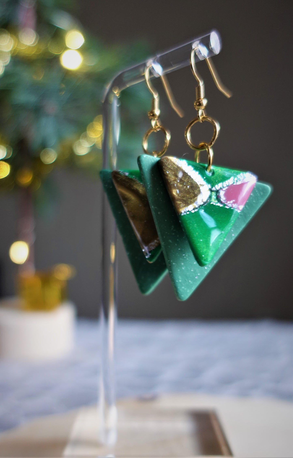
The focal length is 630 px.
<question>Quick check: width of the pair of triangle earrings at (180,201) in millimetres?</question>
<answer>37</answer>
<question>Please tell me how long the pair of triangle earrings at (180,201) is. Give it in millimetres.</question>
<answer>61</answer>
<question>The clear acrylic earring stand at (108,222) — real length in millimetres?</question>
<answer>113</answer>
